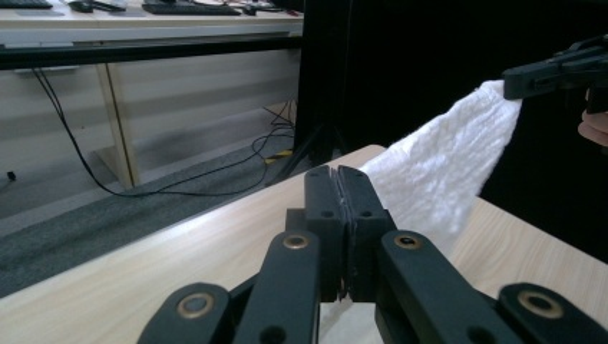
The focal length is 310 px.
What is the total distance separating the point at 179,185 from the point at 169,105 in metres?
0.41

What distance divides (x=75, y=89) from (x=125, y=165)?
377 millimetres

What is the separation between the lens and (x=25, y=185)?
4.703 ft

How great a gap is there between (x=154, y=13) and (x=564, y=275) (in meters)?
1.48

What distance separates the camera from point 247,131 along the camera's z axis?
2.09m

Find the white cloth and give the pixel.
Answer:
(446, 172)

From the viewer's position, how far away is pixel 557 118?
89.4 centimetres

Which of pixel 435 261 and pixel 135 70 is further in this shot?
pixel 135 70

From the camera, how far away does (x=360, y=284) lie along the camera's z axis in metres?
0.08

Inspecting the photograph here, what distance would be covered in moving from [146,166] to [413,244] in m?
1.78

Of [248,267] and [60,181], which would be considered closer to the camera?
[248,267]

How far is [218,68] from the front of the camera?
4.966 ft

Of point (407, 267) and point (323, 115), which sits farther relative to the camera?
point (323, 115)

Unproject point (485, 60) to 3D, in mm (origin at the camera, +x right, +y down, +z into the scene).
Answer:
(595, -366, 1014)

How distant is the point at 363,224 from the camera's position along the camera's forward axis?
7.8 centimetres

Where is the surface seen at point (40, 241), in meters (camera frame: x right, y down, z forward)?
(-1.029, 0.271, 1.206)

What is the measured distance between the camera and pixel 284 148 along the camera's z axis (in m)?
2.02

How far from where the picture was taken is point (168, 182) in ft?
5.25
